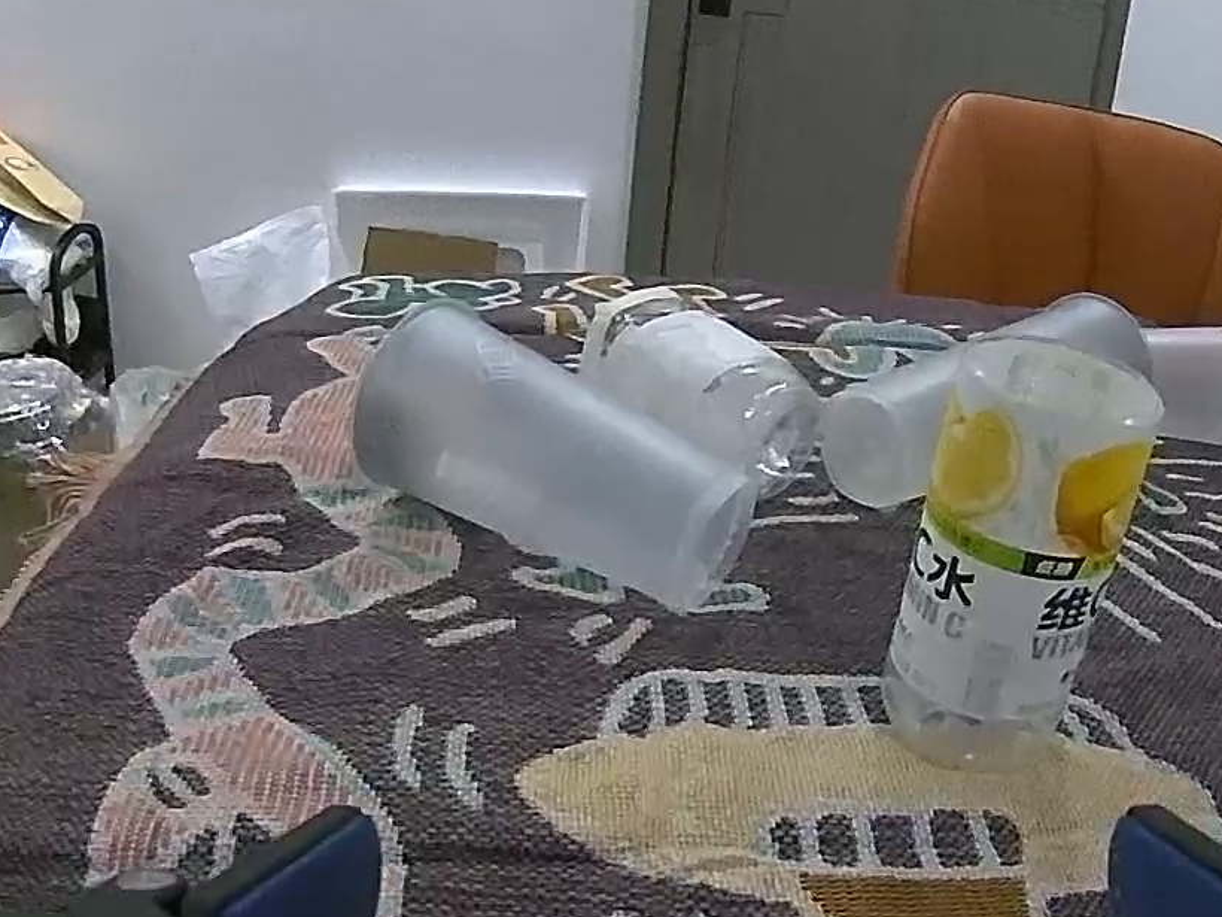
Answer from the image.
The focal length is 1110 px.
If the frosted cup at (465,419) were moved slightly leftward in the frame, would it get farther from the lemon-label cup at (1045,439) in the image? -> Yes.
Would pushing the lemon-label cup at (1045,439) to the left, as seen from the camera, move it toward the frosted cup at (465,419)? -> Yes.
